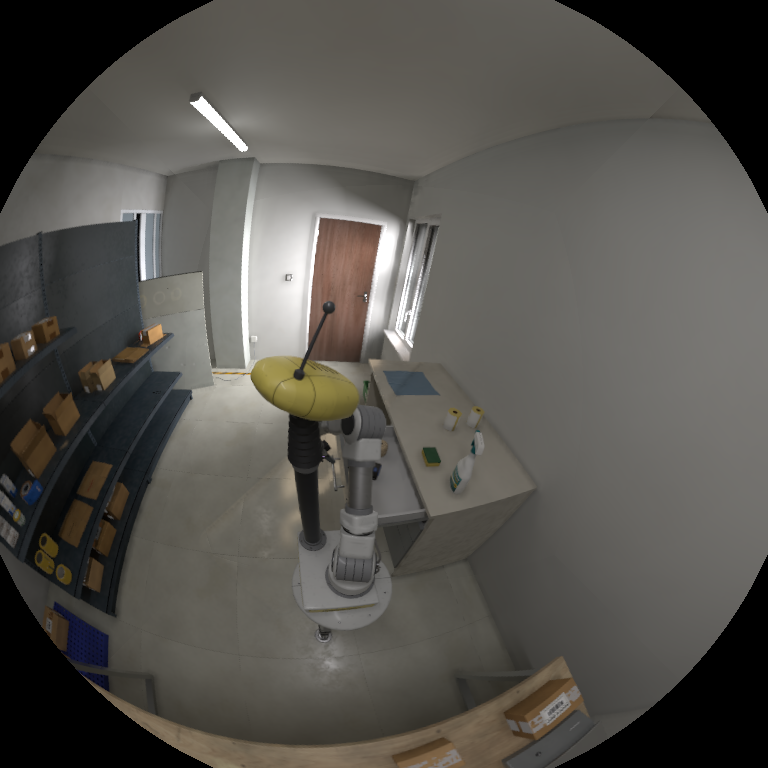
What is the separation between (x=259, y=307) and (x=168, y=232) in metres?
1.78

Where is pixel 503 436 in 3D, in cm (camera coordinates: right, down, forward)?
(67.2, 29.5, 129.4)

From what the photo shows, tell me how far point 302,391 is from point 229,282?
2.99m

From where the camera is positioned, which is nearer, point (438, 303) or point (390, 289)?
point (438, 303)

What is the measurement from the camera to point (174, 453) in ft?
5.50

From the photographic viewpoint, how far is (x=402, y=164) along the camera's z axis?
1953 millimetres

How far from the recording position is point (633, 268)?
1.740ft

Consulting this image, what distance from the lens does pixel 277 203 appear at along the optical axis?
7.578 feet

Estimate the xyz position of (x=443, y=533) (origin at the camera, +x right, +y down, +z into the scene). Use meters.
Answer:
(0.271, 0.681, 0.994)

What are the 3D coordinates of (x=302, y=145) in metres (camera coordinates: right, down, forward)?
(-0.772, -2.260, 1.548)

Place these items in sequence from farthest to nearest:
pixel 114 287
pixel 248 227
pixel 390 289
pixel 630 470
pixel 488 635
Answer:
pixel 390 289
pixel 248 227
pixel 114 287
pixel 488 635
pixel 630 470

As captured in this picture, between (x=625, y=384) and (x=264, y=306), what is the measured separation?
3.55 meters

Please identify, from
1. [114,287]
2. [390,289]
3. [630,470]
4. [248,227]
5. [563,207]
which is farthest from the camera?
[390,289]

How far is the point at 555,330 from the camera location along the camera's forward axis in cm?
95.7

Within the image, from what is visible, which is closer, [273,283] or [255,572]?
[255,572]

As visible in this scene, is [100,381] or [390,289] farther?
[390,289]

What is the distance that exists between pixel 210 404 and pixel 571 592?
3.33 metres

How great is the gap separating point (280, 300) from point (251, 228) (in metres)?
1.04

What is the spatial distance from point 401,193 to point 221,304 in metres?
2.63

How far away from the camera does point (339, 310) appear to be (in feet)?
10.73

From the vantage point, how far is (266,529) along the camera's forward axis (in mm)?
1415

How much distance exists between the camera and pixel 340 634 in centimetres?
91.3

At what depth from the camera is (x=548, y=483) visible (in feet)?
3.11
